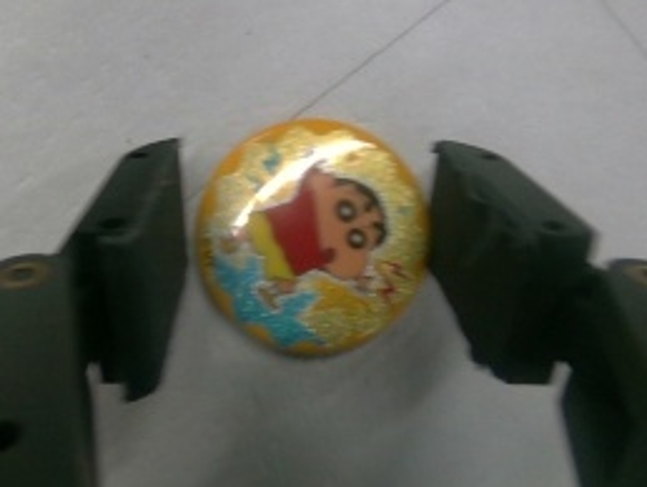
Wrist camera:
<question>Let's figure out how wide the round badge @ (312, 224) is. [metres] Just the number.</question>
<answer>0.043</answer>
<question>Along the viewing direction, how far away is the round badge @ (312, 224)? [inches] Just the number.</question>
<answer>4.0</answer>
